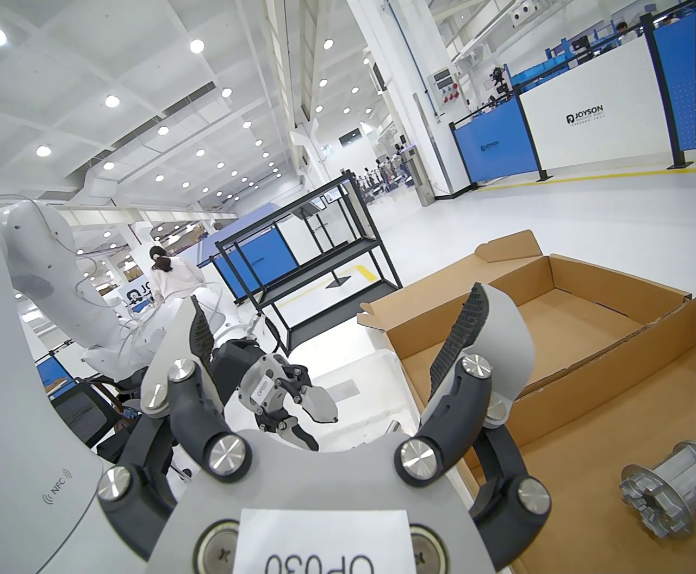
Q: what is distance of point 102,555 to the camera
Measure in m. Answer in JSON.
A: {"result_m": 0.2}
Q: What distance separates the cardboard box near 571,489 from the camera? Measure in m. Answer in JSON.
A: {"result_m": 0.2}
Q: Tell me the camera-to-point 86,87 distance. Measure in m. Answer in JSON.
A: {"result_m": 3.1}
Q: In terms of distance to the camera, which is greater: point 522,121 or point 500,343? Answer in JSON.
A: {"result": "point 522,121"}
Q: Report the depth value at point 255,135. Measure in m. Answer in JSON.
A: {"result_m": 5.8}
